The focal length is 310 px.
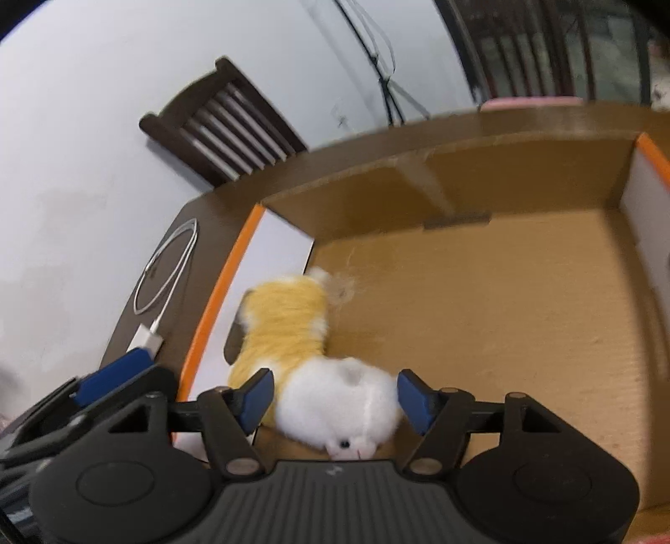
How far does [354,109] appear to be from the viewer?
1430 millimetres

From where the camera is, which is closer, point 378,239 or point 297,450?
point 297,450

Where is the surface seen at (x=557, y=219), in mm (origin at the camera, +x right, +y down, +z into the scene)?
(174, -65, 193)

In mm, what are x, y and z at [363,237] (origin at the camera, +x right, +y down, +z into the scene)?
(26, -60, 288)

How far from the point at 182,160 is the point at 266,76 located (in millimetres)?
584

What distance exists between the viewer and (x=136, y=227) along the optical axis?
0.579m

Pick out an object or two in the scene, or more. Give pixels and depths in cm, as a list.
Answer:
- cardboard box (503,293): 19.2 cm
- white plush (341,408): 15.5 cm

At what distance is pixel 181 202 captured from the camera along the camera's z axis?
678mm

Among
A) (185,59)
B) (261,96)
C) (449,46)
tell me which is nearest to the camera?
(185,59)

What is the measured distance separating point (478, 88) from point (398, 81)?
0.472m

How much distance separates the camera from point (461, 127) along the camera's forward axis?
0.310 meters

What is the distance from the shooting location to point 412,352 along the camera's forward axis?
0.205 meters

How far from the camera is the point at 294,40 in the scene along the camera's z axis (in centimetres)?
101.5

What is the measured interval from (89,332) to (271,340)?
54.7cm

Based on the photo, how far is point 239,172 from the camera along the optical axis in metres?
0.742

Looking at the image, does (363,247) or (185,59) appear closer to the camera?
(363,247)

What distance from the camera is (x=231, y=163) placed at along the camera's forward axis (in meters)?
0.718

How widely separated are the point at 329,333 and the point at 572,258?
198 millimetres
